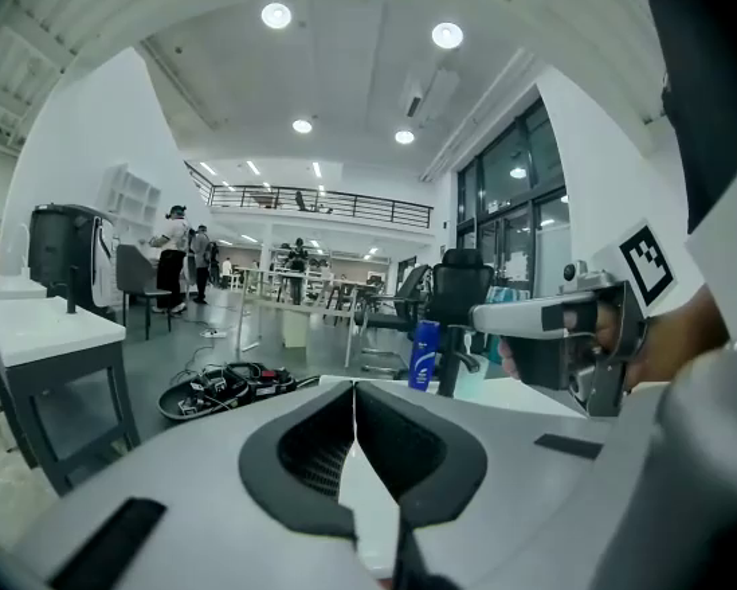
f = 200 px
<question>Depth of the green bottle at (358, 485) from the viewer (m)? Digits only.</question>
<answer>Not in view.</answer>
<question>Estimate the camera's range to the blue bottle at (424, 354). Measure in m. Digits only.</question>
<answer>0.44</answer>
